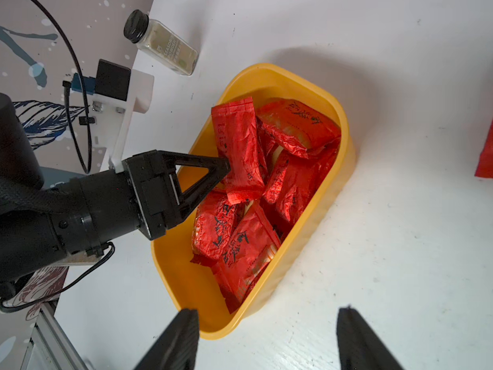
Tell me the horizontal and vertical moves to align the end effector with the yellow plastic storage box at [265, 82].
Options: left by 2 millimetres; up by 35 millimetres | left by 2 millimetres; down by 35 millimetres
Answer:
left by 2 millimetres; up by 35 millimetres
By how much should the gripper move forward to bring its tips level with the yellow plastic storage box at [265, 82]?
Options: 243 millimetres | 120 millimetres | 492 millimetres | 996 millimetres
Answer:
243 millimetres
